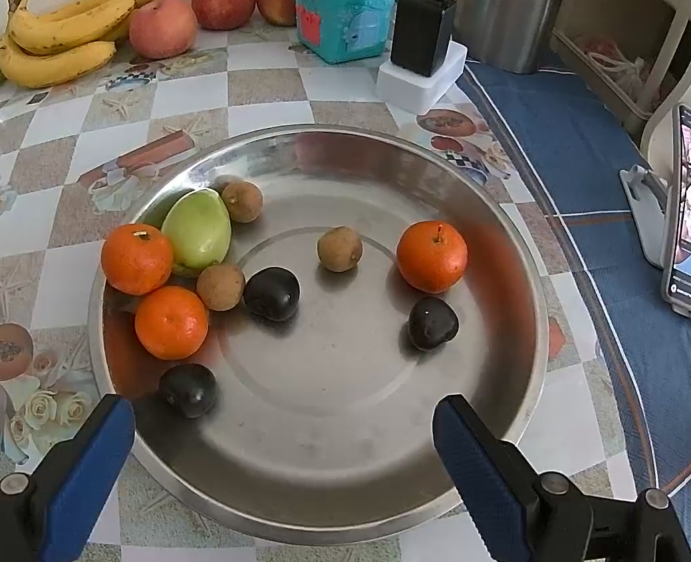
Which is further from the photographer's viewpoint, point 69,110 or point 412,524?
point 69,110

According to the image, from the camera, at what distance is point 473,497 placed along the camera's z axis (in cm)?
8.6

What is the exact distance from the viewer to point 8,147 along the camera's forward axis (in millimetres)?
271

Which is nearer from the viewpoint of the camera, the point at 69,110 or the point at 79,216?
the point at 79,216

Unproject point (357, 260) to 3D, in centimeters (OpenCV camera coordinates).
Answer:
(0.7, -1.2, 22.6)

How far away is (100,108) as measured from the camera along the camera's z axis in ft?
0.986

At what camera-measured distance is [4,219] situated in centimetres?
23.3

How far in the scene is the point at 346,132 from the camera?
9.97 inches

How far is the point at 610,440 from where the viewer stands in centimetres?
19.6

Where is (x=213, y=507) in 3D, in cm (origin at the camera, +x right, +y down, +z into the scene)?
(-4.9, 8.9, 13.6)

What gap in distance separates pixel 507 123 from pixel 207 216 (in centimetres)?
28.3

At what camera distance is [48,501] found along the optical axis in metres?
0.055

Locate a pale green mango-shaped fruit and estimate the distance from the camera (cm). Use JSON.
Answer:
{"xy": [197, 228], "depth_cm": 20.4}

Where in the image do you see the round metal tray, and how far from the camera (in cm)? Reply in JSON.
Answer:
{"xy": [329, 469], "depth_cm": 18.0}

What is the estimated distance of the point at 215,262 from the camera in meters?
0.211

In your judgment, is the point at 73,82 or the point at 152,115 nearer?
the point at 152,115

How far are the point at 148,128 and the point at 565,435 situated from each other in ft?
1.205
